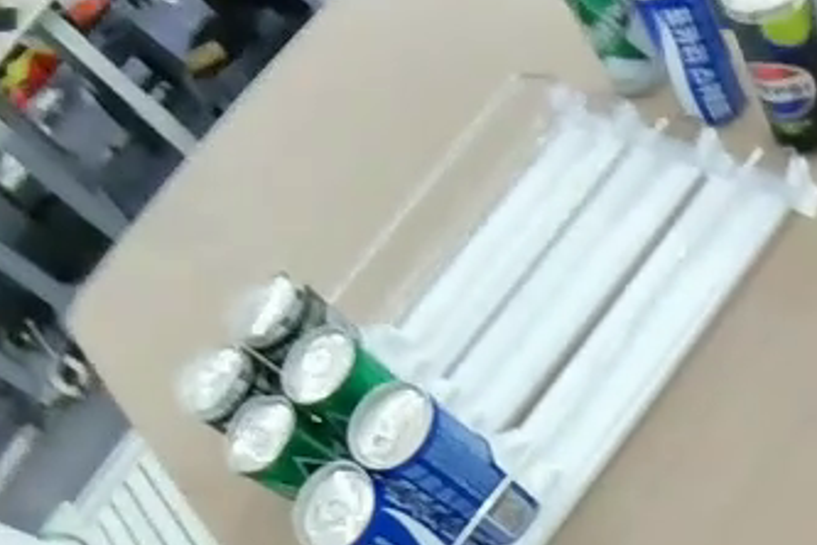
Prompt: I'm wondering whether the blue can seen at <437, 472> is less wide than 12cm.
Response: Yep.

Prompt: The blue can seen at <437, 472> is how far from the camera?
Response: 47.4cm.

